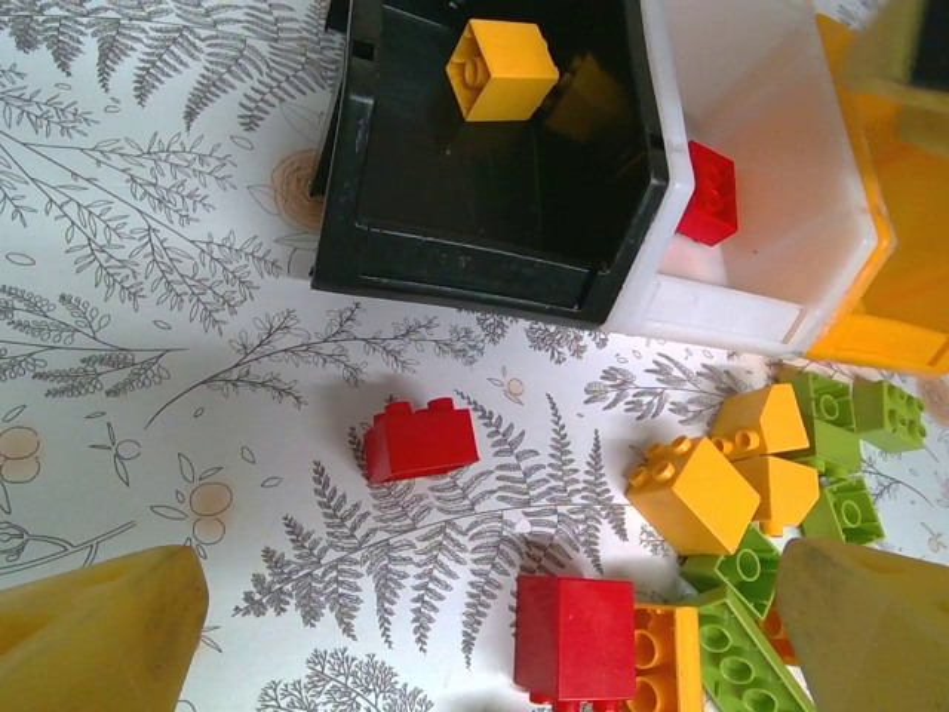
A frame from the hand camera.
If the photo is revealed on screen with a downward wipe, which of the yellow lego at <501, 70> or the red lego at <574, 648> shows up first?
the yellow lego

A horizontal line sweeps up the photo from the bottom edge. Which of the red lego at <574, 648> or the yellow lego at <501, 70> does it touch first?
the red lego

